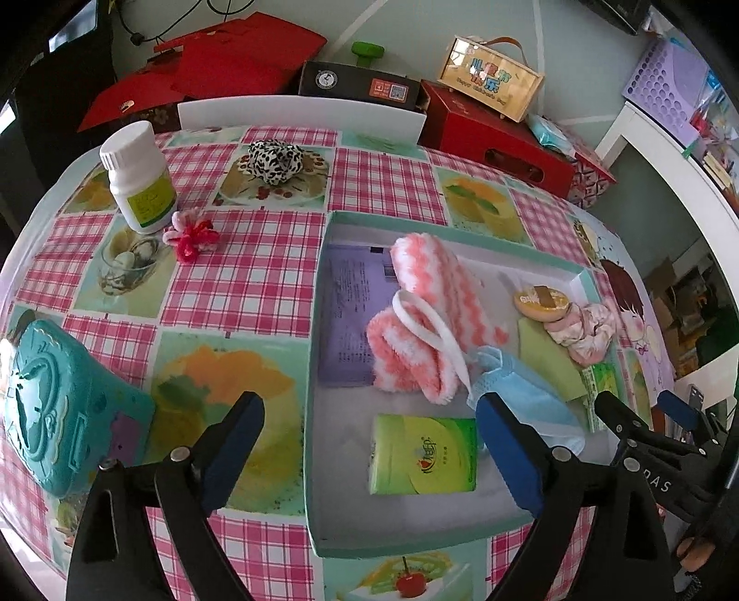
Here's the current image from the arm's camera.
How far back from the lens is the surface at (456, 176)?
32.0 centimetres
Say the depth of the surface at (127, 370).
14.8 centimetres
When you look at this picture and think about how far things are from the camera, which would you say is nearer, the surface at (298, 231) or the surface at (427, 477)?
the surface at (427, 477)
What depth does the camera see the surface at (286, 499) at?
13.9 centimetres
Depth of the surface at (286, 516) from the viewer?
13.4 centimetres
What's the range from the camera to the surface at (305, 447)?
12.9 centimetres
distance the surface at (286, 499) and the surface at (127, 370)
14.4 centimetres
